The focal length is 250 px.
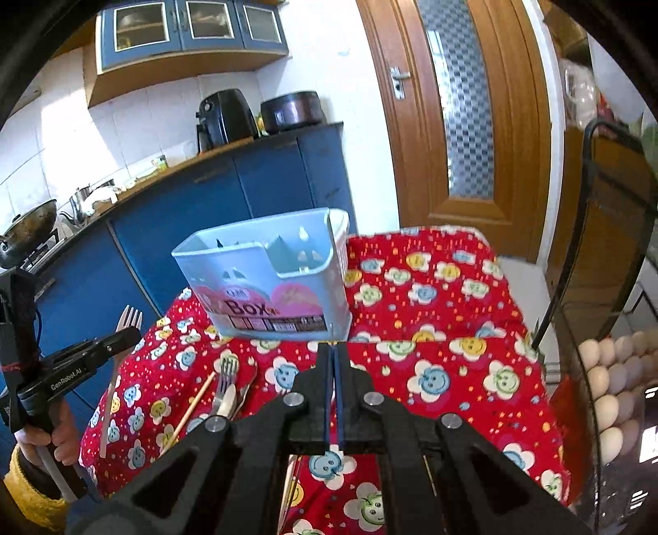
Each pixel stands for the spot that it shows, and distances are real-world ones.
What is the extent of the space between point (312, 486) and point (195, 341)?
264 millimetres

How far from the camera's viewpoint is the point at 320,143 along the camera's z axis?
1.128 metres

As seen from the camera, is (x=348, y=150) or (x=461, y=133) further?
(x=348, y=150)

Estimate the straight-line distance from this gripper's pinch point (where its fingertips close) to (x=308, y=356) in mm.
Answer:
139

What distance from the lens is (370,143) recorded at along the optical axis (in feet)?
4.019

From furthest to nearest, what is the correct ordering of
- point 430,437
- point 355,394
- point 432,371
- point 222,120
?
point 222,120 → point 432,371 → point 355,394 → point 430,437

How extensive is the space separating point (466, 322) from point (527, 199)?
1.187 meters

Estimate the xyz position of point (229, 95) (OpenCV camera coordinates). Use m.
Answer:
(-0.430, -0.816, 0.790)

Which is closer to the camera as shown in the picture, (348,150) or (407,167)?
(407,167)

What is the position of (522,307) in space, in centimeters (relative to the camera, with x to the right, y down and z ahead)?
(88.2, 9.8, 90.8)

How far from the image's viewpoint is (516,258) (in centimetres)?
114.5

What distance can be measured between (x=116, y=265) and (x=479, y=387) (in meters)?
0.770

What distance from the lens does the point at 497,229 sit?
3.679 feet

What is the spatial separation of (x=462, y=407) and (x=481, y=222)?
1286 millimetres

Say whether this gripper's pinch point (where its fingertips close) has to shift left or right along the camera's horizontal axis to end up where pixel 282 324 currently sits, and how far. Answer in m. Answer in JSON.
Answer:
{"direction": "left", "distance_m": 0.053}

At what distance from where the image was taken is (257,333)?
0.295 m

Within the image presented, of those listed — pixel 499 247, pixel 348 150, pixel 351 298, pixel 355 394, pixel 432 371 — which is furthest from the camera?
pixel 348 150

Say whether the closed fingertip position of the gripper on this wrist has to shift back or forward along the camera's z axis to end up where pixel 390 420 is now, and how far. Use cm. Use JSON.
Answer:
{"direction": "back", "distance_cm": 6.4}

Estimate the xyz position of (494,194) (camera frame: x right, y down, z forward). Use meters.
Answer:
(0.842, -0.467, 1.031)

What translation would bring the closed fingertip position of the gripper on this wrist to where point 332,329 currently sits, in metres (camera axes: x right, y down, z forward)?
(0.002, 0.011, 0.142)

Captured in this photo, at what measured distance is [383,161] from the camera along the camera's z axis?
125.9 centimetres

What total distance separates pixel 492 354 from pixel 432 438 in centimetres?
19.5

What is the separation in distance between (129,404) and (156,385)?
2.31 inches

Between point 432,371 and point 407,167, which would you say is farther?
point 407,167

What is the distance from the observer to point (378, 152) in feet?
4.063

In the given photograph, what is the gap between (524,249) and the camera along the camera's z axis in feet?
3.567

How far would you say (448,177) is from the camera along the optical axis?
43.73 inches
